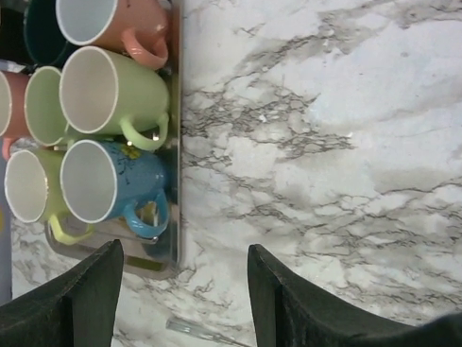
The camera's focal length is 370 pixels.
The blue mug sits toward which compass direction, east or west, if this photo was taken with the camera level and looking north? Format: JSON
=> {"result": "west"}
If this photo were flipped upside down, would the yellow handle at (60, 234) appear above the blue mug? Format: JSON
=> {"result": "yes"}
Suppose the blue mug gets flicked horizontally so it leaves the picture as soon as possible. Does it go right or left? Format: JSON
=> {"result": "left"}
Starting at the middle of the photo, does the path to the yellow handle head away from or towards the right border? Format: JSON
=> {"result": "away from"}
